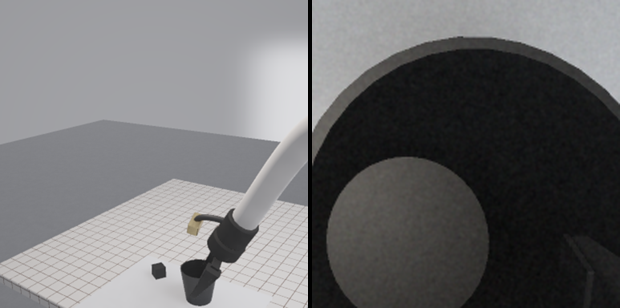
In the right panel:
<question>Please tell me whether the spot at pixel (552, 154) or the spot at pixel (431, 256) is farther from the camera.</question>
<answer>It would be the spot at pixel (431, 256).</answer>
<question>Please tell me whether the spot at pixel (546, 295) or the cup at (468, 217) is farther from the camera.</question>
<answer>It would be the cup at (468, 217).</answer>
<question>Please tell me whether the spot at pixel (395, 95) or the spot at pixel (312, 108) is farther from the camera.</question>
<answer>It would be the spot at pixel (312, 108).</answer>
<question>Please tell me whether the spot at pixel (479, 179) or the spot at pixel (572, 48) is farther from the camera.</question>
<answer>It would be the spot at pixel (572, 48).</answer>
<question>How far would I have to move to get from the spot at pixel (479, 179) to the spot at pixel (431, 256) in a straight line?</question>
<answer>The distance is about 3.1 cm.</answer>
